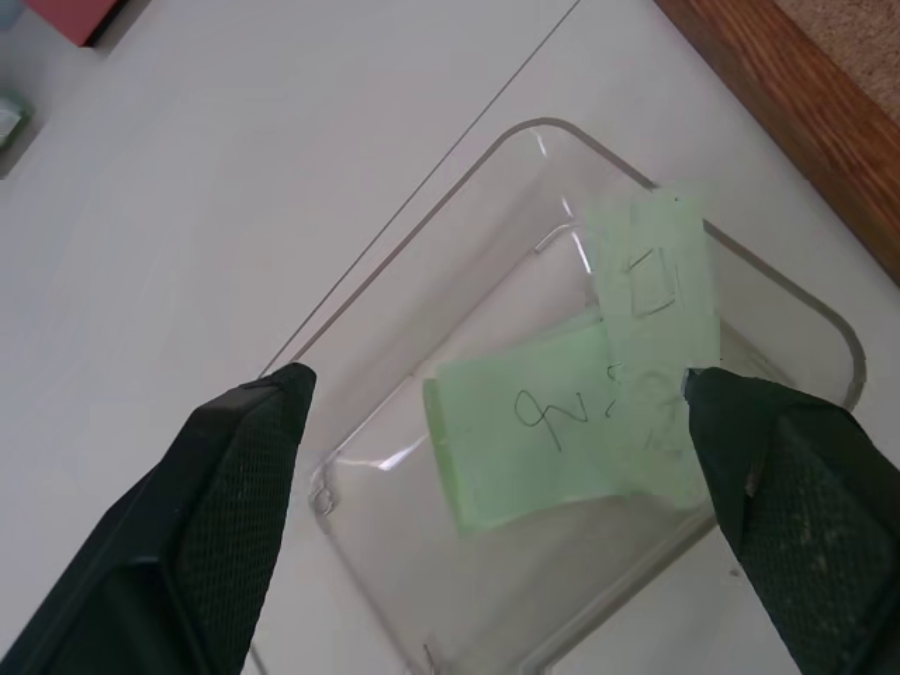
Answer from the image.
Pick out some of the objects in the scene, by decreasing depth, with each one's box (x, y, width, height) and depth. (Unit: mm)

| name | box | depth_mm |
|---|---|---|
| green sticky note | [423, 322, 199, 210] | 163 |
| brown wooden frame | [655, 0, 245, 284] | 150 |
| green sticky note | [588, 190, 132, 318] | 132 |

